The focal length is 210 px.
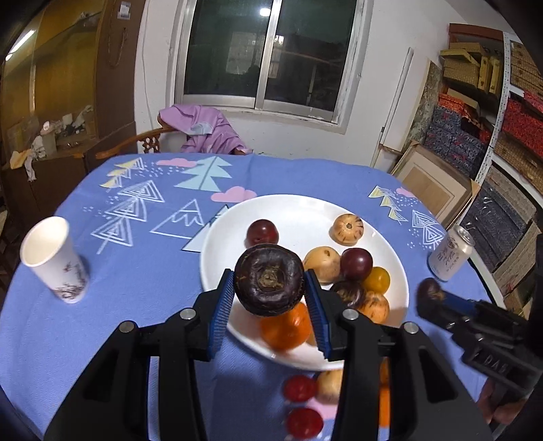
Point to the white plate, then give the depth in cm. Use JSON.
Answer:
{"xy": [231, 237], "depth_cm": 26.2}

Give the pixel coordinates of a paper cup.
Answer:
(54, 260)

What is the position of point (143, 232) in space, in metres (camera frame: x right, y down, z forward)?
(-0.182, 0.013, 0.265)

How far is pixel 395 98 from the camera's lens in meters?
1.051

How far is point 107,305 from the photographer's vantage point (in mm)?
170

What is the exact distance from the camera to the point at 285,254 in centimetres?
11.6

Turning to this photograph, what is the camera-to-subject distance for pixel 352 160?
1.387 m

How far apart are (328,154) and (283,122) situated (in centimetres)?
38.3

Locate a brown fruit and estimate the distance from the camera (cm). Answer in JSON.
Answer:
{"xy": [329, 385], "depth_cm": 13.0}

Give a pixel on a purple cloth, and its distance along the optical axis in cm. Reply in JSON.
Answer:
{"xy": [200, 127], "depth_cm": 87.9}

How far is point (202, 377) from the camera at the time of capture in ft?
0.468

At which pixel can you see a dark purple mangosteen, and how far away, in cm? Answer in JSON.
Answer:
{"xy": [268, 280], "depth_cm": 10.9}

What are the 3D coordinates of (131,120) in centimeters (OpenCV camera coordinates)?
(-85.6, -64.7, 98.7)

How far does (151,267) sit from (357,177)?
0.508 meters

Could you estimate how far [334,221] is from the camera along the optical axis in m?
0.324

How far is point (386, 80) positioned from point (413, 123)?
39.1 cm

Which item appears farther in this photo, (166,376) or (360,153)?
(360,153)

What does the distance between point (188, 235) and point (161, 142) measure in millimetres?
1154

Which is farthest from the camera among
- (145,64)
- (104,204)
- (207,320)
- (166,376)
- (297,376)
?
(145,64)

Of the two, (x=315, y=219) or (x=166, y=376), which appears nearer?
(x=166, y=376)

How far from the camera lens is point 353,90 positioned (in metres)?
1.093

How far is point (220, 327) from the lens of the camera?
0.081 m
